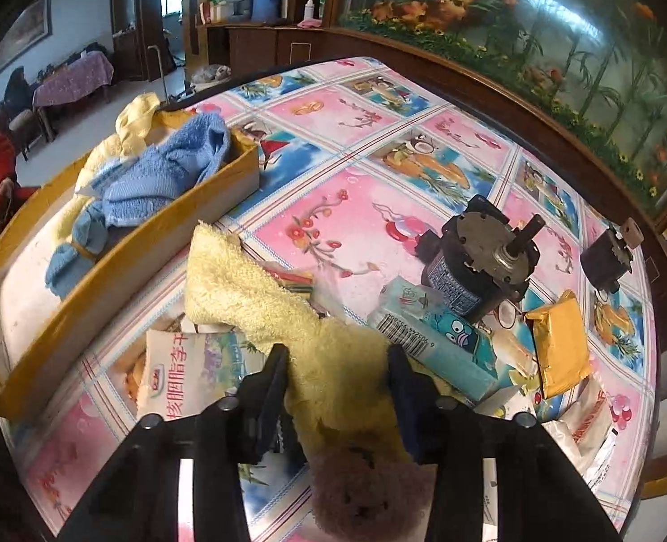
Q: Could you estimate how far pixel 140,89 is from the camera?
A: I'd estimate 2075 millimeters.
Q: Camera distance of pixel 200,109?
A: 288 millimeters.
Q: If I'm looking through this camera, how far away is pixel 497,456?
A: Looks like 58 millimeters.
